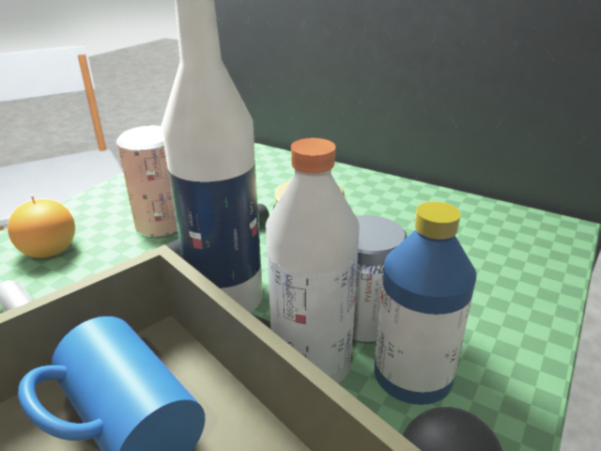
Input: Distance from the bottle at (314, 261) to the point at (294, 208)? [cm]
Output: 3.9 centimetres
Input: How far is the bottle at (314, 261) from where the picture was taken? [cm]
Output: 34.5 centimetres
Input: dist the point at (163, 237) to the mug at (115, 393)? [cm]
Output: 30.6 centimetres
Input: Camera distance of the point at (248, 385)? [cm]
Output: 40.7 centimetres
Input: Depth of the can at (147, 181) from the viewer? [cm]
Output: 57.2 centimetres
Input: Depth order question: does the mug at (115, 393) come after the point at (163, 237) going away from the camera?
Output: no
